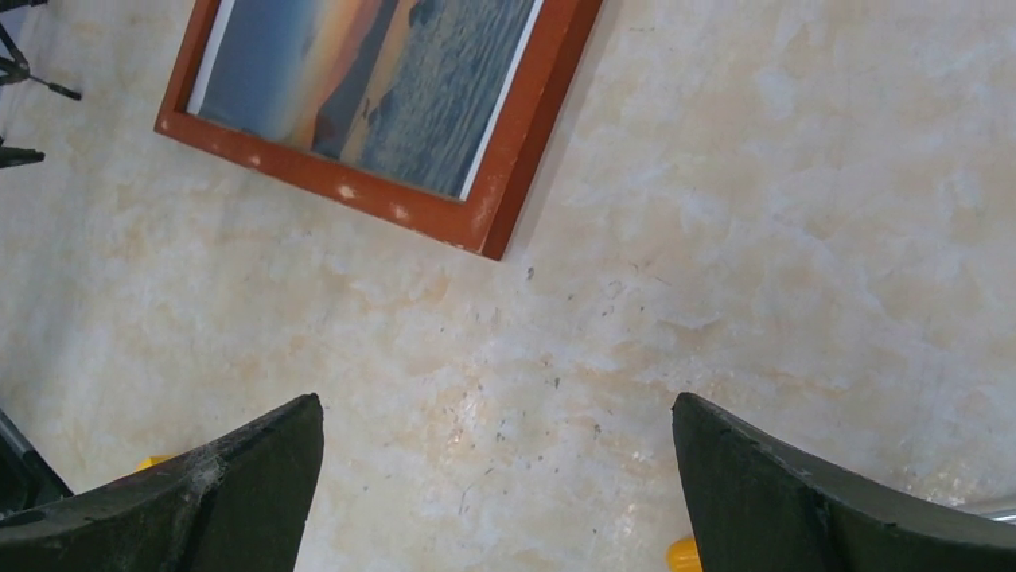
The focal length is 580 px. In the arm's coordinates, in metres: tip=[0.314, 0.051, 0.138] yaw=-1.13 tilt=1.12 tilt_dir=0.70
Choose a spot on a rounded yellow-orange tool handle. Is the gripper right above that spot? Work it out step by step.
Rounded yellow-orange tool handle: pixel (685, 564)
Spot straight below the gripper: (636, 421)
Offset right in the picture: about 0.021 m
Offset up in the picture: about -0.057 m
Picture right, in the arm's axes = (cos(yaw), sin(yaw)) = (cos(-1.13), sin(-1.13)) = (0.427, -0.904)
Picture up, in the arm's axes = (-sin(yaw), cos(yaw)) = (0.904, 0.427)
Move = offset right * picture right + offset up * picture up = 0.021 * (0.427, -0.904) + (-0.057) * (0.904, 0.427) = (-0.043, -0.043) m
New position = tip + move = (0.314, 0.051) + (-0.043, -0.043) = (0.271, 0.008) m
Length of the move = sqrt((-0.043)^2 + (-0.043)^2) = 0.061 m
Lined up (within 0.02 m)? 0.061 >= 0.02, so no
